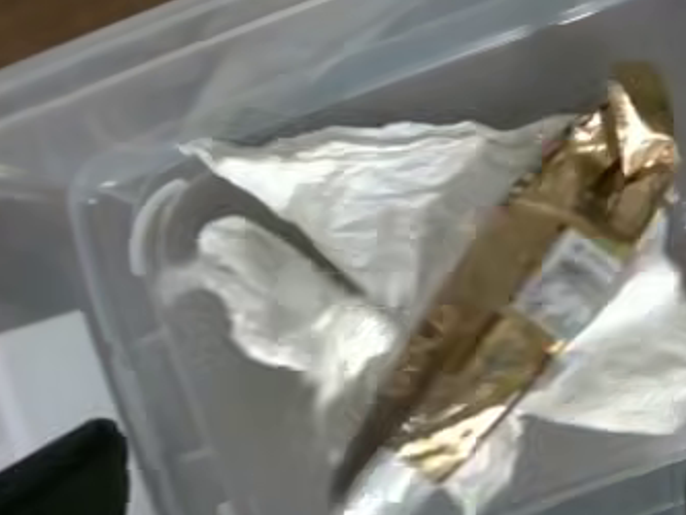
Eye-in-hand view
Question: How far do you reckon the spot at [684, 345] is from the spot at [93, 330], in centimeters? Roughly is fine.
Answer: 21 cm

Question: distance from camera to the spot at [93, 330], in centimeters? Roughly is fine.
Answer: 25 cm

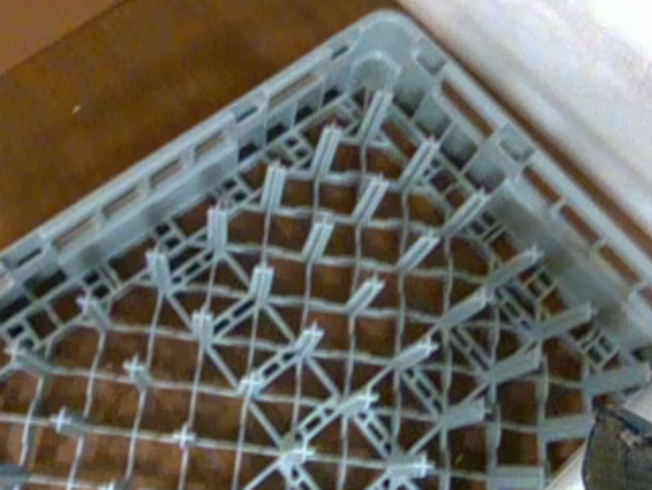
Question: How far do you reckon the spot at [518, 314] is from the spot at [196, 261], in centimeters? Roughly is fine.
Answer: 26 cm

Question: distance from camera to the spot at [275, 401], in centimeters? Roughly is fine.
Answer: 50 cm

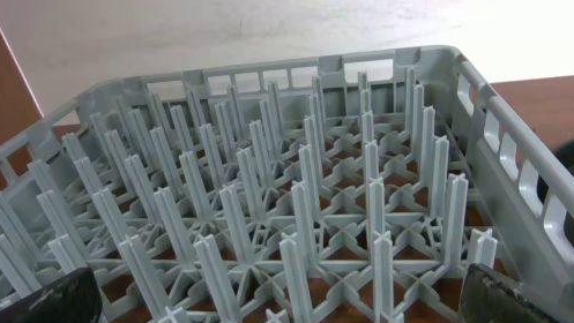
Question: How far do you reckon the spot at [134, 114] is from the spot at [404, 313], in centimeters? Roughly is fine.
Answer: 37 cm

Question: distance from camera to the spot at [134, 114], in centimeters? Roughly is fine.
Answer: 45 cm

